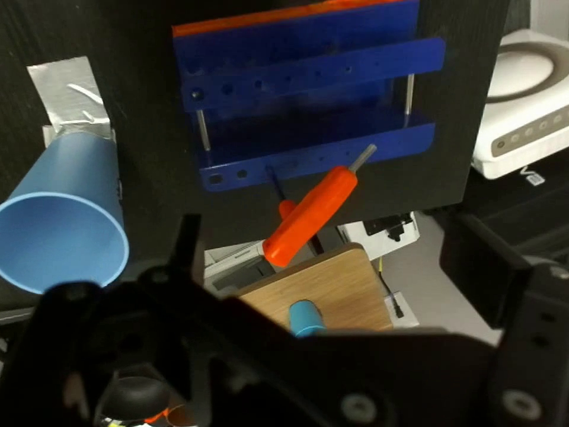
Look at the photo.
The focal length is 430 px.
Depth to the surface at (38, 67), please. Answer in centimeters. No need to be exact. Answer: Its depth is about 32 centimetres.
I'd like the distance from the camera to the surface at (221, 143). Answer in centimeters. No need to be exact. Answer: I'd say 38 centimetres.
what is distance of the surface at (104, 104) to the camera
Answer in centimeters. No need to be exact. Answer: Roughly 35 centimetres.
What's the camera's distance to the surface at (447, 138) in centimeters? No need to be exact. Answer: Maybe 43 centimetres.
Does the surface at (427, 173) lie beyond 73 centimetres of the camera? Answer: No
